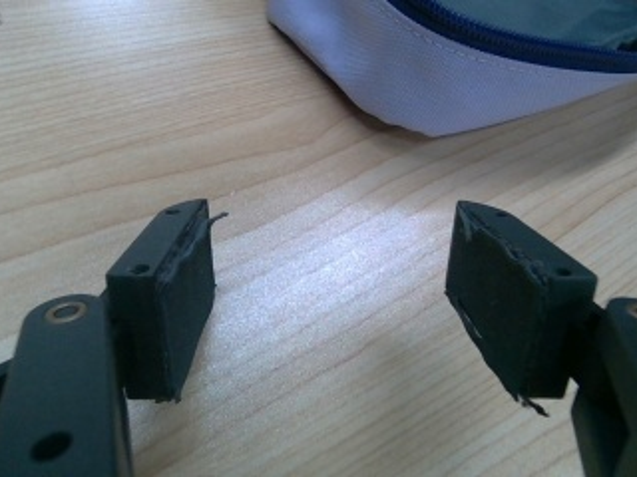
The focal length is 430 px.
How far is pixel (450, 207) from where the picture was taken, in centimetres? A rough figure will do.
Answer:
15 centimetres
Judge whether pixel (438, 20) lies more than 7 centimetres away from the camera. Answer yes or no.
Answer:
yes
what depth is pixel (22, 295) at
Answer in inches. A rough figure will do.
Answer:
4 inches
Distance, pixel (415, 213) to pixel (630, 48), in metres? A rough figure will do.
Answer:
0.13 metres
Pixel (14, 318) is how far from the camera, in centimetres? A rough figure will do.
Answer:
10 centimetres
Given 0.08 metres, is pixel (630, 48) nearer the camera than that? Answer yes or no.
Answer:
no
